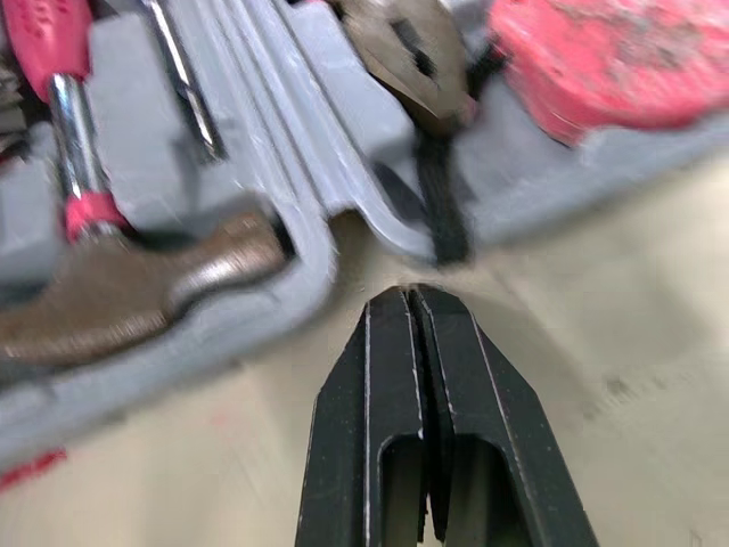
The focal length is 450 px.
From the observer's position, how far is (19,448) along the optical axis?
0.251 feet

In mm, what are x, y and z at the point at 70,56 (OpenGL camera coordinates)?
(-77, 57, -116)

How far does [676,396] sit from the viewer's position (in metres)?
0.092

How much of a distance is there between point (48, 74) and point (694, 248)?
0.167 m

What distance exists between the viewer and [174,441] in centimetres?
9.7

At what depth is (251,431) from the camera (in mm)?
97

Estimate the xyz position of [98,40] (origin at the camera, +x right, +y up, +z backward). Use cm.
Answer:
(-7.1, 6.2, -11.7)

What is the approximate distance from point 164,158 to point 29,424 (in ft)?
0.196

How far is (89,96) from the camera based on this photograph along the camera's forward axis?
0.362ft

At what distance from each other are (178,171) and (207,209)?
11mm

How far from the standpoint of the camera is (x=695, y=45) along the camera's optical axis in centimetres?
10.1

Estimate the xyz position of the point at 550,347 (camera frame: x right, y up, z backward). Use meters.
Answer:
(0.041, -0.016, -0.098)

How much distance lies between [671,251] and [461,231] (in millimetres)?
59

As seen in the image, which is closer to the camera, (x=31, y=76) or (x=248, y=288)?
(x=248, y=288)

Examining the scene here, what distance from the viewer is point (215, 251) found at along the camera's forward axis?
91 mm

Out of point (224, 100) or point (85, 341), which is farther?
point (224, 100)

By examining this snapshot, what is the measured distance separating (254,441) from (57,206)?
0.068m

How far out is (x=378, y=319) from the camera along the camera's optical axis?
8.5 cm

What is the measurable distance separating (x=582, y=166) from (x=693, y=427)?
0.058 meters

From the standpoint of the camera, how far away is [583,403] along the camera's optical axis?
9.3 cm
